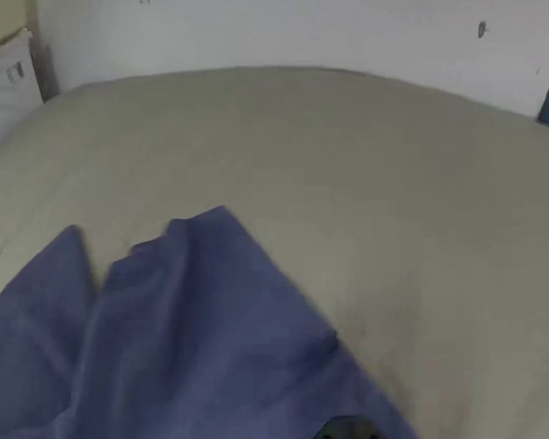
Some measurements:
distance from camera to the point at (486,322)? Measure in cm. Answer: 15.9 cm
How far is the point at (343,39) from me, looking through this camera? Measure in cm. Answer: 69.3 cm
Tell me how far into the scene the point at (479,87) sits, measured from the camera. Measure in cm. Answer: 61.1 cm
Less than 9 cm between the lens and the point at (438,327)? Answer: No
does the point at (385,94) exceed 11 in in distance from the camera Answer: Yes
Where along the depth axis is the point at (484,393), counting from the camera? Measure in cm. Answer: 12.4 cm
